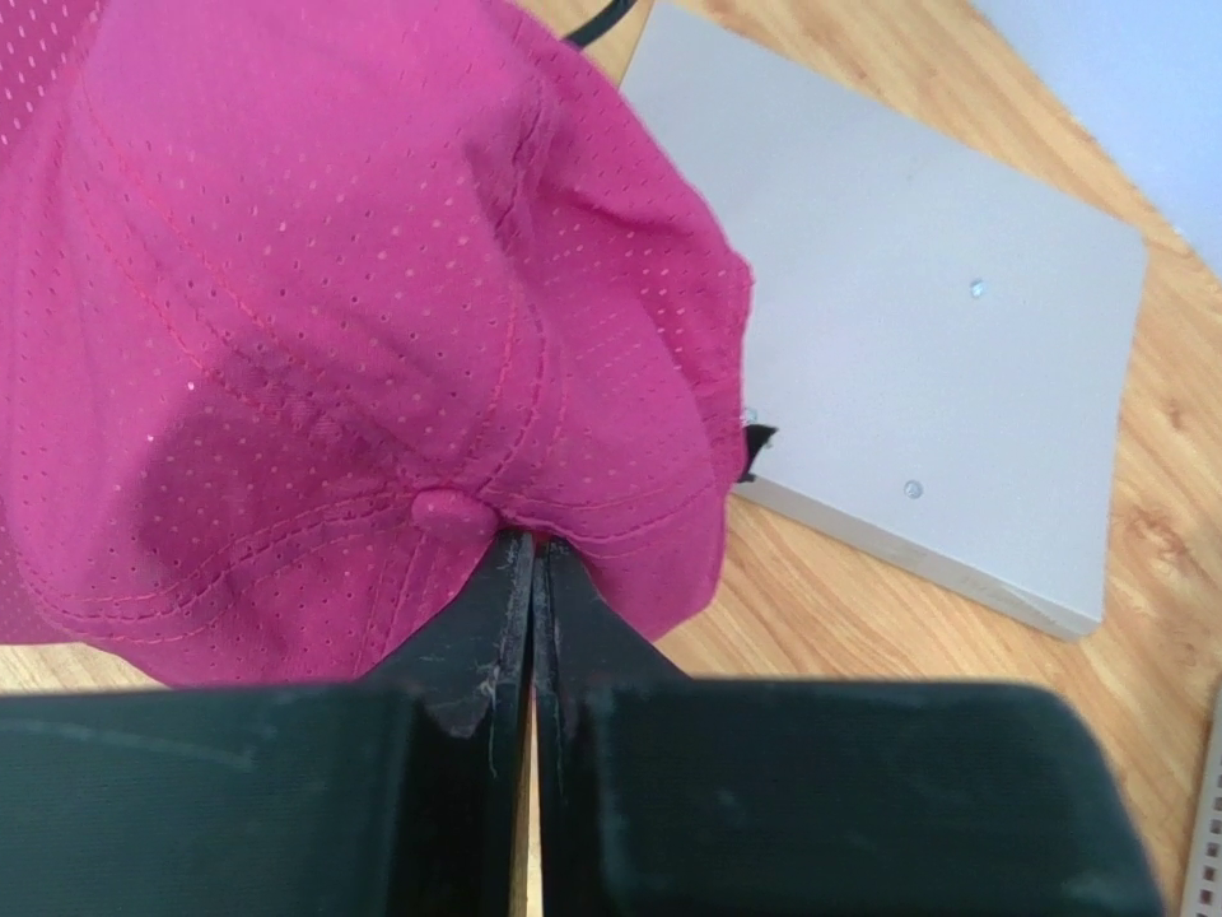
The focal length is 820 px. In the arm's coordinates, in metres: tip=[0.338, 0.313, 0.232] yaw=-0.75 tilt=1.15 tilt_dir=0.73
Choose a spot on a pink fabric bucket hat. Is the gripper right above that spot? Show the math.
Pink fabric bucket hat: at (304, 259)
Where the gripper would land: (537, 549)
Gap right in the picture: about -0.040 m
Gap up in the picture: about 0.034 m
Picture right, in the arm's axes = (cos(yaw), sin(yaw)) = (cos(-0.75), sin(-0.75)) = (0.732, -0.682)
Picture up, in the arm's axes = (-sin(yaw), cos(yaw)) = (0.682, 0.732)
Move = gap right * picture right + gap up * picture up = -0.040 * (0.732, -0.682) + 0.034 * (0.682, 0.732) = (-0.006, 0.052) m
Goal = tip + move = (0.338, 0.313) + (-0.006, 0.052) = (0.332, 0.365) m
Distance to move = sqrt((-0.006)^2 + 0.052^2) = 0.052 m
Lined up (within 0.02 m)? 0.052 >= 0.02, so no
